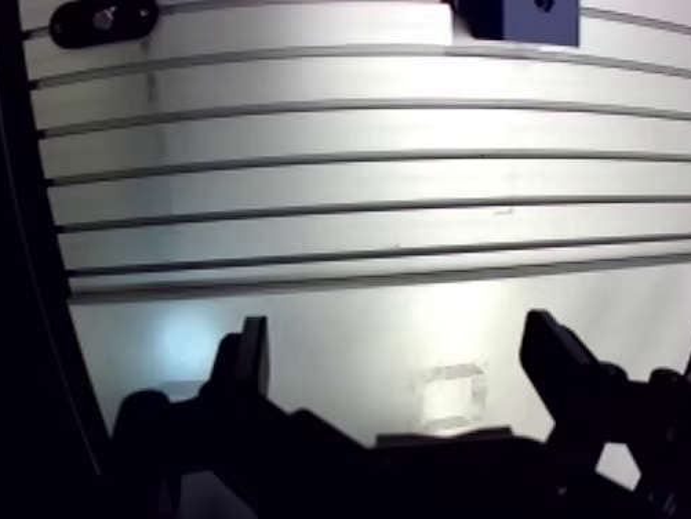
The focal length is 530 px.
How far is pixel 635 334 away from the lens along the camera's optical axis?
60.8cm

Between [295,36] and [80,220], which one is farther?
[80,220]

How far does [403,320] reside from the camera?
0.552 m

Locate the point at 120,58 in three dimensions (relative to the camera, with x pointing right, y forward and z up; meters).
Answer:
(-0.200, 0.422, 0.183)

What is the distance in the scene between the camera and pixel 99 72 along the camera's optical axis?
1.411 ft

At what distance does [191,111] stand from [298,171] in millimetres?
115

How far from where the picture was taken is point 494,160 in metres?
0.505

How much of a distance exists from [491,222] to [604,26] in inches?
9.52

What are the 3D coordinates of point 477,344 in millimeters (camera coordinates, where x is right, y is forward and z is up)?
(149, 577, -94)

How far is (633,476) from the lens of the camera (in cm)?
74.2

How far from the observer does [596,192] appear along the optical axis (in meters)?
0.531

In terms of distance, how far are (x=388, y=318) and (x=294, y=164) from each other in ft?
0.607

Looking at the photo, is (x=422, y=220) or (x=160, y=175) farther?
(x=422, y=220)

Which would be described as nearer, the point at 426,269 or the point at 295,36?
the point at 295,36

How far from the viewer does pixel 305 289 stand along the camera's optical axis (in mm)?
527

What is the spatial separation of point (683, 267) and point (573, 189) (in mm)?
210

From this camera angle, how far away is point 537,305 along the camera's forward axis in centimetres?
56.9
